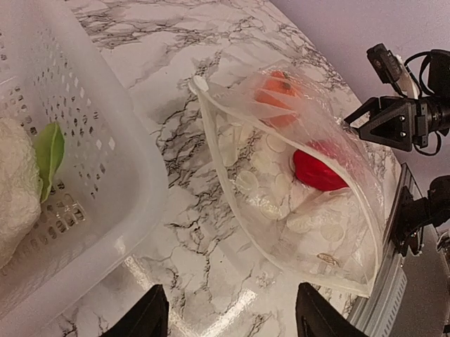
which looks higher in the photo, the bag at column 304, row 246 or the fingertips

In the photo, the bag at column 304, row 246 appears higher than the fingertips.

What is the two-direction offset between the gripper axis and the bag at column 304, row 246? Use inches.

The gripper should go 3.3 inches to the right and 3.7 inches down.

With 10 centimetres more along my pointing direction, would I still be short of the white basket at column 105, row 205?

No

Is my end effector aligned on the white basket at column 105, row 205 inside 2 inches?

No

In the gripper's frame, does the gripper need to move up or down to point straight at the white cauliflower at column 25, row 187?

Move up.

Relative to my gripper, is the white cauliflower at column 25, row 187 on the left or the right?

It's left for the white cauliflower at column 25, row 187.

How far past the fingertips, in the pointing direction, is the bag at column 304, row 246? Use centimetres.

Approximately 13.5 centimetres.

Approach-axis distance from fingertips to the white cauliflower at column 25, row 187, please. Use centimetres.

3.7 centimetres more.

